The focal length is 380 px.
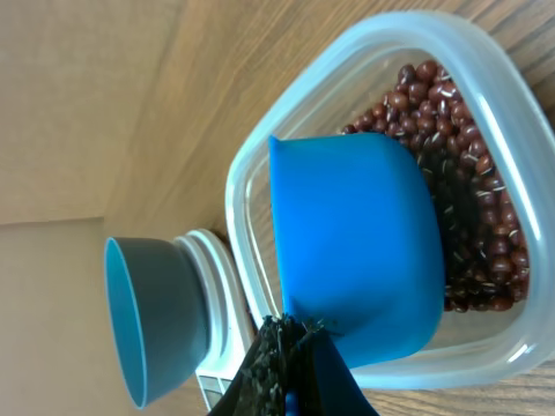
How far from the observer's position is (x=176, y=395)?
64.6 cm

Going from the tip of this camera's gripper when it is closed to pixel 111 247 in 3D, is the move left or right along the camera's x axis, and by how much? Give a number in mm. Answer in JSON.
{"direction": "left", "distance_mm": 179}

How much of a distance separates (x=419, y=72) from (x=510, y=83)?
0.048m

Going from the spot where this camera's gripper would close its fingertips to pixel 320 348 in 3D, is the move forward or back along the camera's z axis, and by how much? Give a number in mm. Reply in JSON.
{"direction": "back", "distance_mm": 18}

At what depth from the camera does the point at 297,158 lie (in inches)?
4.66

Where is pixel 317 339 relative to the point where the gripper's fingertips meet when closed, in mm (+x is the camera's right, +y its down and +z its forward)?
(2, -6, -14)

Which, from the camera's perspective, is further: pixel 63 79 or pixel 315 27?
pixel 63 79

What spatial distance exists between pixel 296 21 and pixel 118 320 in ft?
1.239

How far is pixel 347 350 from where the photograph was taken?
0.103 metres

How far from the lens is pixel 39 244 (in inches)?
42.19

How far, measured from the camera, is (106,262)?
429mm

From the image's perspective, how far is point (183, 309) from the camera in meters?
0.339

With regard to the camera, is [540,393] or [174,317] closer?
[540,393]

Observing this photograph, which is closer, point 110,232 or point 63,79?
point 63,79

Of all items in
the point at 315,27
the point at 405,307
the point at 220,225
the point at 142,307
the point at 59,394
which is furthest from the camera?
the point at 59,394

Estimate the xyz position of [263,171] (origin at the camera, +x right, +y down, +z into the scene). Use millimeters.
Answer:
(-7, -19, 198)

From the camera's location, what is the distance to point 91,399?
1049mm

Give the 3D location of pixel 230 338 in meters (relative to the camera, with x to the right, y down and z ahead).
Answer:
(-0.044, 0.125, 0.366)

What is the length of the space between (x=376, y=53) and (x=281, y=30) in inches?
6.99

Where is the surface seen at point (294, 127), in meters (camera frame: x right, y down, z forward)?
(0.008, -0.036, 0.170)

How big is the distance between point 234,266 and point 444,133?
10.96 inches

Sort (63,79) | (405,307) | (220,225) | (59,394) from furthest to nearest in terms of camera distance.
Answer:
(59,394) → (63,79) → (220,225) → (405,307)

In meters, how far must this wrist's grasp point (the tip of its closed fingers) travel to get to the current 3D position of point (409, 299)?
0.032

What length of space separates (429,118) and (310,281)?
7.7 centimetres

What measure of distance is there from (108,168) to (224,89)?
55.4 cm

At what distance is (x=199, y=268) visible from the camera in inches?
14.47

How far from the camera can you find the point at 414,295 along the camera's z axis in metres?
0.103
